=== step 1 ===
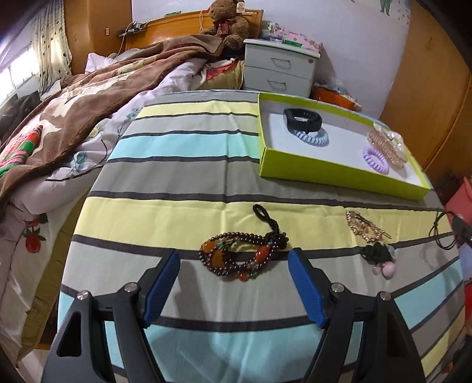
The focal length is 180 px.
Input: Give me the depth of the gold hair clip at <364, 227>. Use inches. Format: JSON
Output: {"result_in": 5.7}
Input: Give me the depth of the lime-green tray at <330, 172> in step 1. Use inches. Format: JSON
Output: {"result_in": 6.2}
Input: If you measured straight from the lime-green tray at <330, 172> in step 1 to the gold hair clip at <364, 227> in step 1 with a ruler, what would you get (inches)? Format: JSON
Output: {"result_in": 2.6}
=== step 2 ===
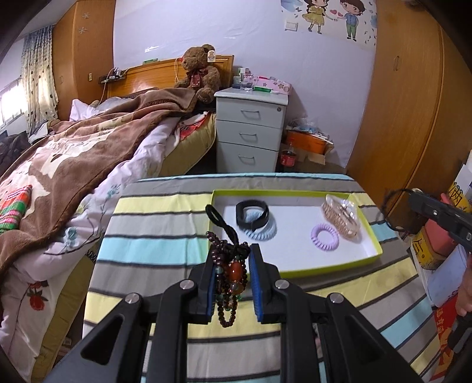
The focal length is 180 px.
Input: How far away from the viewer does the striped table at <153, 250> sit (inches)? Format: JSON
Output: {"result_in": 9.7}
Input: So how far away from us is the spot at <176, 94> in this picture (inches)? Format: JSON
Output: {"result_in": 36.8}
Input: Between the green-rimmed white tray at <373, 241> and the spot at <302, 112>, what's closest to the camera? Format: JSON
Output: {"result": "green-rimmed white tray at <373, 241>"}
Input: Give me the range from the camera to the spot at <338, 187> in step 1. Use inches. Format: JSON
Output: {"result_in": 6.9}
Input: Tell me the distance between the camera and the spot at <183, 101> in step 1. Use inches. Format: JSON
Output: {"result_in": 10.9}
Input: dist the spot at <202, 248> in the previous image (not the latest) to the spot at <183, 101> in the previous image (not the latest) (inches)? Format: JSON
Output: {"result_in": 10.6}
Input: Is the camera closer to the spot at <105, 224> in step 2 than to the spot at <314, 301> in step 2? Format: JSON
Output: {"result": false}
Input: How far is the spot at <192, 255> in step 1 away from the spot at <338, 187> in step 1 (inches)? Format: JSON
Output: {"result_in": 6.4}
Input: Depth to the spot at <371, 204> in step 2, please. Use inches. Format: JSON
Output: {"result_in": 13.9}
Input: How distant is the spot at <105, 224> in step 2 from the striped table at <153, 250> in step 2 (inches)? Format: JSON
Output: {"result_in": 11.1}
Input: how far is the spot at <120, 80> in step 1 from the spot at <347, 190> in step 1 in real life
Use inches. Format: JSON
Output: {"result_in": 39.9}
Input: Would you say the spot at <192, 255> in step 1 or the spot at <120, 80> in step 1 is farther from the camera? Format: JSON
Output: {"result": "spot at <120, 80> in step 1"}
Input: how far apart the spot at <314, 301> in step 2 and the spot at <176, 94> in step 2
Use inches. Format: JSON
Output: {"result_in": 46.7}
